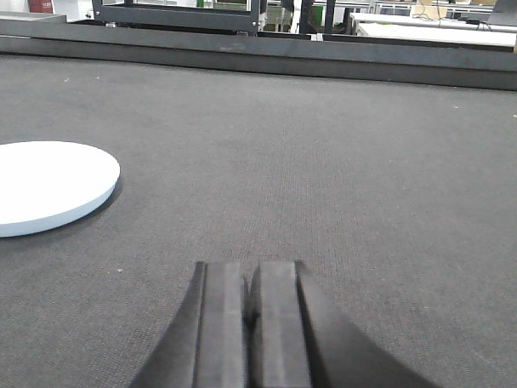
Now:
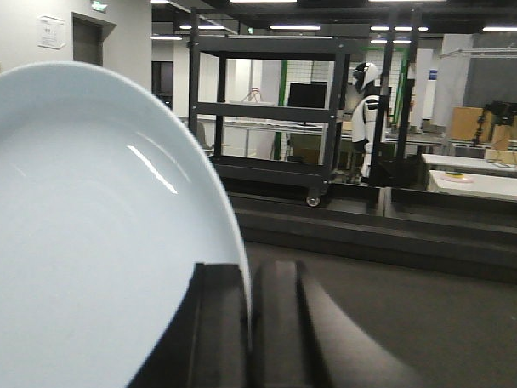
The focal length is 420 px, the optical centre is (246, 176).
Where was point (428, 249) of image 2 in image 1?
[367, 57]
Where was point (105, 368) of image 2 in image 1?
out of view
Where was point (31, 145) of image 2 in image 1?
out of view
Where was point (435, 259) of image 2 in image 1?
[374, 67]
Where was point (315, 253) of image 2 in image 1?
[248, 73]
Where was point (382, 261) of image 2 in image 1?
[319, 76]
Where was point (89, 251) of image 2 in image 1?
out of view
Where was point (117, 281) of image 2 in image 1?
out of view
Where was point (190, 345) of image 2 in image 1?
on the gripper
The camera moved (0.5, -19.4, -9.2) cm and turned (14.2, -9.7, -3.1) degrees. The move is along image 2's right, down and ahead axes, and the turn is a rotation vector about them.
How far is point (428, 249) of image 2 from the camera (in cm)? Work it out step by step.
In image 1: (367, 57)
Lens distortion: small
Corrected for the turn = (367, 57) rotated by (-14.2, 9.7, 3.1) degrees = (447, 169)
Parallax in y = 169 - 249 = -80 px
Pixels from centre = 169 - 176 = -7 px
Depth = (focal length · move down - pixels from centre · move ahead) / parallax = (420 · (-19.4) - (-7) · (-9.2)) / (-80) = (-8148 - 64.4) / (-80) = -8212.4 / (-80) = 102.7 cm
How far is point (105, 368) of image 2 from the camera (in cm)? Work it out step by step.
In image 1: out of view, so can't triangulate
Estimated depth ≈ 15.2 cm
